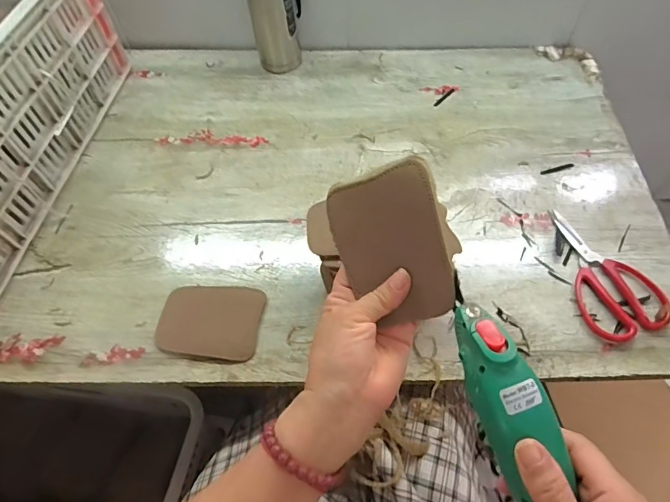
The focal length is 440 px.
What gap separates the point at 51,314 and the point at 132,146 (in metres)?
0.283

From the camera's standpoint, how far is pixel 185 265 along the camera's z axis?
1.874ft

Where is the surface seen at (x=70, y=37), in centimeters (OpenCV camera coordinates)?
(-37.5, -30.5, 65.5)

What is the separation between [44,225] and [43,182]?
0.194 feet

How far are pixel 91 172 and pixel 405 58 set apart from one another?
0.553 m

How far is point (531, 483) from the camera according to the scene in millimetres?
241

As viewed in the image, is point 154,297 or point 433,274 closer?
point 433,274

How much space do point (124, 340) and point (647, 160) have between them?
1.282 m

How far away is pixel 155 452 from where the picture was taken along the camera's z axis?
0.672 meters

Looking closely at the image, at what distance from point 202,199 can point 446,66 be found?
48.4cm

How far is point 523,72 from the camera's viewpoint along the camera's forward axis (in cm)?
75.3

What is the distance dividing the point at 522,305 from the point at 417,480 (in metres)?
0.232

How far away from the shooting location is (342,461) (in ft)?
0.984

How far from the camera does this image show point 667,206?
1.111m

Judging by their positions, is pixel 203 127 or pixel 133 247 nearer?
pixel 133 247

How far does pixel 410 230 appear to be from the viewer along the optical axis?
317mm

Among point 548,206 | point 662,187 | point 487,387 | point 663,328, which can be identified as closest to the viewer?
point 487,387

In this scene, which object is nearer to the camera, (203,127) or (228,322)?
(228,322)

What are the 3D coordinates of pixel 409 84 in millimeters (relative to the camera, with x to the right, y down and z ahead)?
(131, -289, 749)

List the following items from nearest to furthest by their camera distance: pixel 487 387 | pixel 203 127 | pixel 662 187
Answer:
1. pixel 487 387
2. pixel 203 127
3. pixel 662 187

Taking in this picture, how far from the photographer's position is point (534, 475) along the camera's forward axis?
0.240 m

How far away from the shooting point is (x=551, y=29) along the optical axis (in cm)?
75.9

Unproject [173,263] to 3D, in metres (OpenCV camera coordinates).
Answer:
(-0.204, 0.016, 0.574)
